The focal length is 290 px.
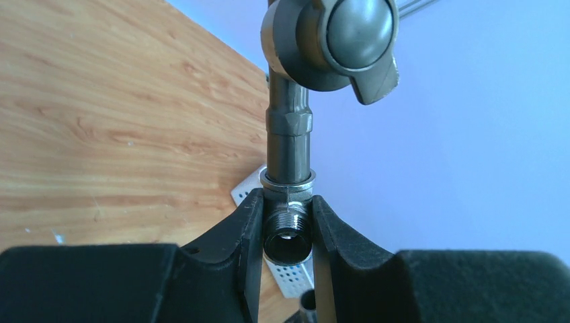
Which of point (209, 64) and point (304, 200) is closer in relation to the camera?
point (304, 200)

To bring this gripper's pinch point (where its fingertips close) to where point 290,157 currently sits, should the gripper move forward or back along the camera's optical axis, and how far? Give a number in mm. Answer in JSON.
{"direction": "back", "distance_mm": 23}

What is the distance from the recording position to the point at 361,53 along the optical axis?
0.098 meters

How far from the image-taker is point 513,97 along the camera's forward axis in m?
0.715

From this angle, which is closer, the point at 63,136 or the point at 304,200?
the point at 304,200

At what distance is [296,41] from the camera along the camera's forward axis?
0.104 metres

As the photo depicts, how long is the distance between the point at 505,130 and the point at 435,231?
0.997ft

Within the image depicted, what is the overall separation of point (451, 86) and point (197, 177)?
69.8 cm

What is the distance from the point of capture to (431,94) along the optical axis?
800mm

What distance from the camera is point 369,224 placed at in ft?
2.756

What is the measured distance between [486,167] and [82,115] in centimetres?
84.5

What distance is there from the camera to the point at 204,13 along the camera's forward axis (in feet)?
2.255

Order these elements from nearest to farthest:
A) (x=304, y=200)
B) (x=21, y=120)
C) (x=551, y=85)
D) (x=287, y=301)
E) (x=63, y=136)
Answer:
(x=304, y=200)
(x=21, y=120)
(x=63, y=136)
(x=287, y=301)
(x=551, y=85)

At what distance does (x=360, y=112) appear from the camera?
887mm

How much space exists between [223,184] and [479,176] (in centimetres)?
63.2

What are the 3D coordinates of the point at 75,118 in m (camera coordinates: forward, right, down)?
(0.362, -0.271, -0.058)

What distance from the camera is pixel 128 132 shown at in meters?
0.425

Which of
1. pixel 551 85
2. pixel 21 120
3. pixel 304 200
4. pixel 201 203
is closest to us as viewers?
pixel 304 200

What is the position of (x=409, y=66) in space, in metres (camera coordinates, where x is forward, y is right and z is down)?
(0.836, 0.345, -0.284)

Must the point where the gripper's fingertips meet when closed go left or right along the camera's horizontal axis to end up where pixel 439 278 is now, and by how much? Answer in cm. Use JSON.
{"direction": "right", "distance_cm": 1.7}

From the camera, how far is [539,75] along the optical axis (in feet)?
2.280

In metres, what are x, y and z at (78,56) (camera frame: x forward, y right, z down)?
(0.393, -0.290, -0.148)

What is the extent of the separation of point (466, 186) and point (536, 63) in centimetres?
34.0

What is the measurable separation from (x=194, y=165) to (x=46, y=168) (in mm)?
232

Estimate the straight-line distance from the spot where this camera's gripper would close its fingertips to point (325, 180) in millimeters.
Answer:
774

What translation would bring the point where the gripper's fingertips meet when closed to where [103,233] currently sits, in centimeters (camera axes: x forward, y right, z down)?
(19.7, -22.5, 6.5)

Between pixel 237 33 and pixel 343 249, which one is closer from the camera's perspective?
pixel 343 249
